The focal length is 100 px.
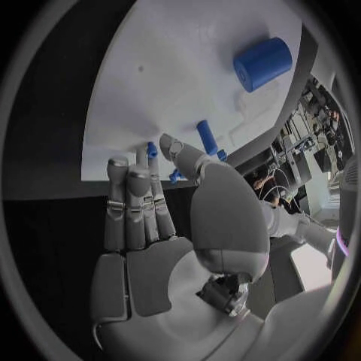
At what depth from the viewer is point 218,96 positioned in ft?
0.340

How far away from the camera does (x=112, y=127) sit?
0.087 metres

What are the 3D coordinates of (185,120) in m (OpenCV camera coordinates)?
(0.010, -0.062, 0.124)

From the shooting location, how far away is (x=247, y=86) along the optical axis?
76mm

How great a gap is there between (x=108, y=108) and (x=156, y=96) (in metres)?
0.045

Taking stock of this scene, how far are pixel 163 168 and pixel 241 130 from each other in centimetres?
19.4

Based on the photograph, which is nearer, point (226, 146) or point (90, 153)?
point (90, 153)

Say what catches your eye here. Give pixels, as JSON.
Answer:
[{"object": "cylinder", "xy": [262, 63]}]

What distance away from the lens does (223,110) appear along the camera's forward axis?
13.1 centimetres

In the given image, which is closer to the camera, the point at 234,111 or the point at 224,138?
the point at 234,111

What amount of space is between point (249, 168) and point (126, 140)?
5.602 feet

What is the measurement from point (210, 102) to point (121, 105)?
0.331 ft

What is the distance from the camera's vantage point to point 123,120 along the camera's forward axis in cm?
8.7

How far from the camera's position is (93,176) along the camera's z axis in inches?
6.03

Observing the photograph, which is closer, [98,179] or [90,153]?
[90,153]

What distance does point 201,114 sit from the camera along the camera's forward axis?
124 millimetres

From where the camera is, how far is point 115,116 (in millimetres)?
79

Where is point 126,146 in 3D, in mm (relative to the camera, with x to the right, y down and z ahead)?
(-68, -36, 123)
